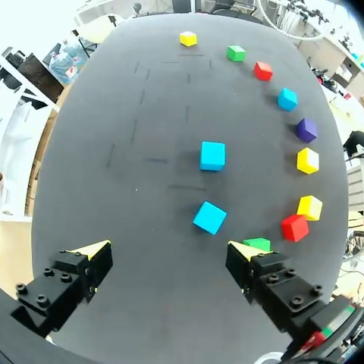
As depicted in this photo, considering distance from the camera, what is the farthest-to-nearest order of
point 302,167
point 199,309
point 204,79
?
point 204,79 → point 302,167 → point 199,309

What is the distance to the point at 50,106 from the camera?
1.031m

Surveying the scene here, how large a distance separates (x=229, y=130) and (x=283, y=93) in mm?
144

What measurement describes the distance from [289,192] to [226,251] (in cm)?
13.7

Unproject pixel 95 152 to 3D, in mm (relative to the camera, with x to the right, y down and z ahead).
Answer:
(-146, -51, 241)

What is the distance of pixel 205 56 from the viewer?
28.0cm

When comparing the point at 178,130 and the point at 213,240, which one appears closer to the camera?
the point at 213,240

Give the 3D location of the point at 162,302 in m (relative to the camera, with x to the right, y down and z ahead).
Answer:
(-0.026, 0.183, 0.190)

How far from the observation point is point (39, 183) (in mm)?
236

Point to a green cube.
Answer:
(257, 244)

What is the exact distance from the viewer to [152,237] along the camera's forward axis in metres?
0.211

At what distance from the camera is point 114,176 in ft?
0.760

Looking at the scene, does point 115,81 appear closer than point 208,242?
No

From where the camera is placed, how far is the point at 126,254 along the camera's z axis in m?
0.207

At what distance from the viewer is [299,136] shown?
0.230m

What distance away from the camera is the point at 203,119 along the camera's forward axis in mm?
244

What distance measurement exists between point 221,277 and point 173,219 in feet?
0.370

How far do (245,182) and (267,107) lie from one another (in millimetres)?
158
